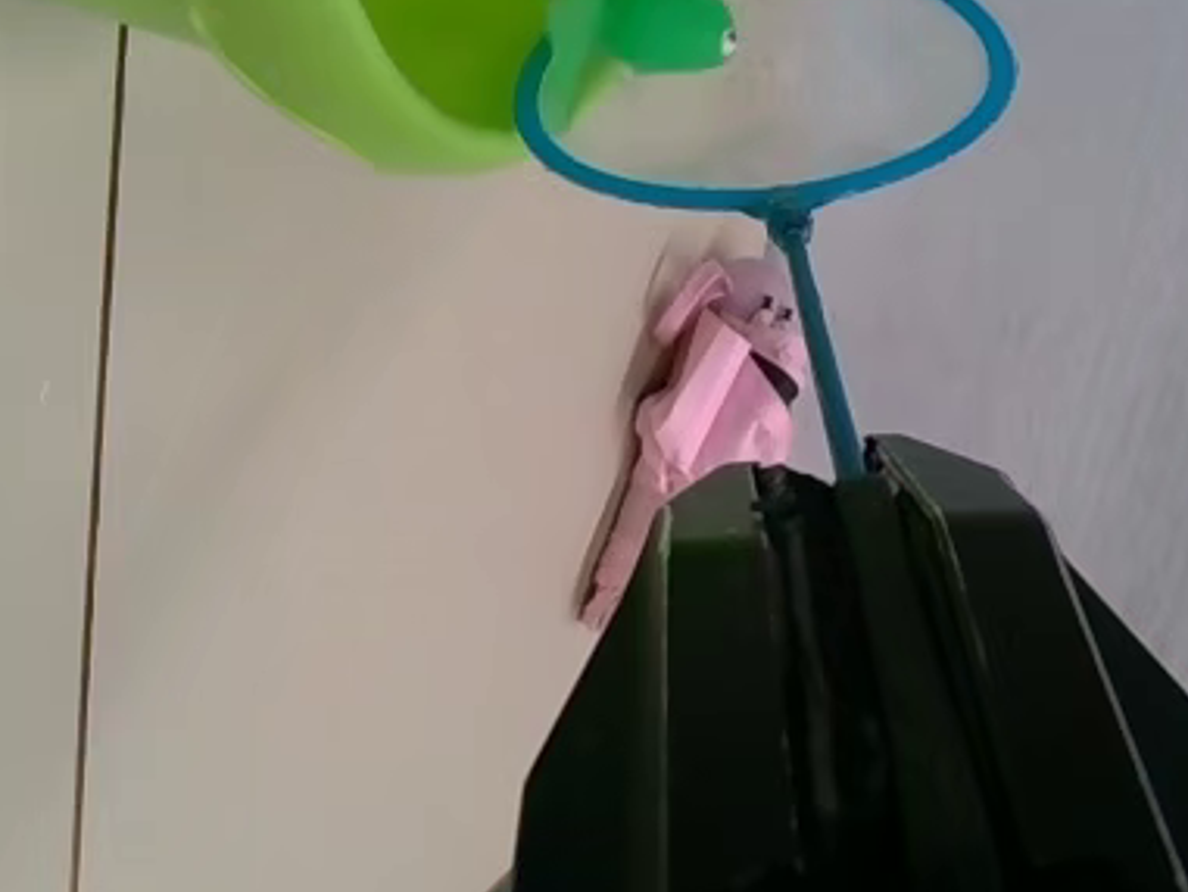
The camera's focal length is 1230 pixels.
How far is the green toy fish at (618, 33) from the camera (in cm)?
19.7
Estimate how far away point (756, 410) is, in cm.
57.6
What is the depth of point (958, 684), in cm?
6.5
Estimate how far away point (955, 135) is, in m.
0.183
